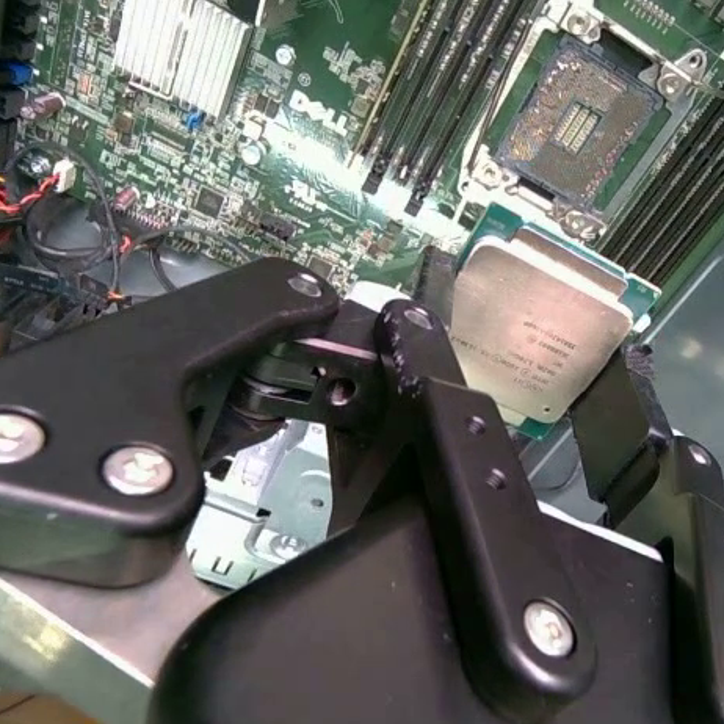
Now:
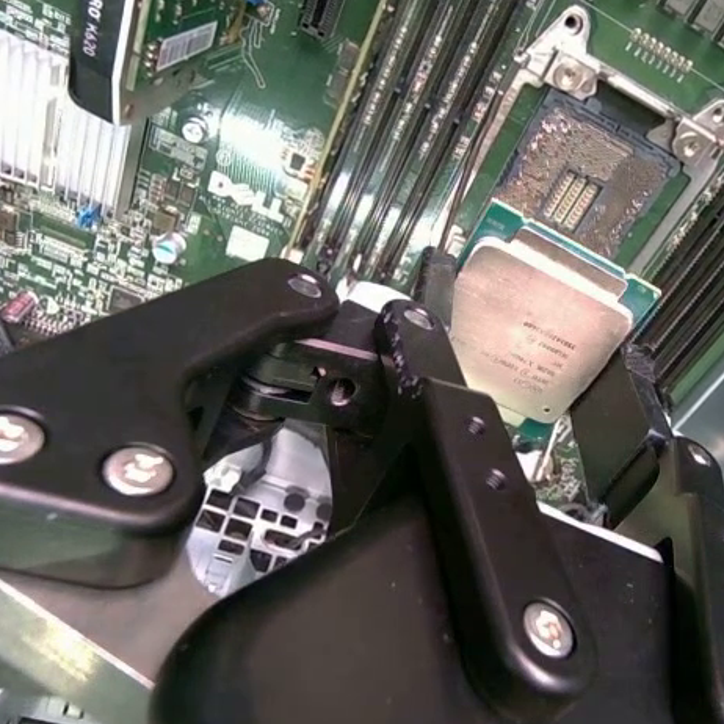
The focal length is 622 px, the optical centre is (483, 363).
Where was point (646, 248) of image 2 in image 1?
[634, 171]
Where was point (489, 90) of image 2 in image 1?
[517, 33]
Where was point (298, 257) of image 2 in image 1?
[358, 164]
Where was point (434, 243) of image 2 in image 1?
[465, 160]
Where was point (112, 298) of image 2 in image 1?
[200, 196]
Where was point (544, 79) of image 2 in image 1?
[560, 25]
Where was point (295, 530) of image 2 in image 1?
hidden
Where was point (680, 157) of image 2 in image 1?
[663, 94]
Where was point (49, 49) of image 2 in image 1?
out of view
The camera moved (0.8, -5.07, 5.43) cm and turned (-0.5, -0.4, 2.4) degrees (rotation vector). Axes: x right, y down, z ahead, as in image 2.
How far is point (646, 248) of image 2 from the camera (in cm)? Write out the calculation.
In image 1: (634, 171)
Lens distortion: small
Corrected for the turn = (634, 171) rotated by (0.5, 0.4, -2.4) degrees = (631, 158)
Shift in y = 158 - 248 = -90 px
Pixels from centre = 158 - 363 = -205 px
Depth = (focal length × move down - pixels from centre × move ahead) / shift = (622 × (-5.07) - (-205) × 5.43) / (-90) = (-3153.54 - (-1113.15)) / (-90) = -2040.39 / (-90) = 22.7 cm
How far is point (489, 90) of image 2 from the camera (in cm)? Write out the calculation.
In image 1: (517, 33)
Lens distortion: small
Corrected for the turn = (517, 33) rotated by (0.5, 0.4, -2.4) degrees = (507, 25)
Shift in y = 25 - 90 = -65 px
Pixels from centre = 25 - 363 = -338 px
Depth = (focal length × move down - pixels from centre × move ahead) / shift = (622 × (-5.07) - (-338) × 5.43) / (-65) = (-3153.54 - (-1835.34)) / (-65) = -1318.2 / (-65) = 20.3 cm
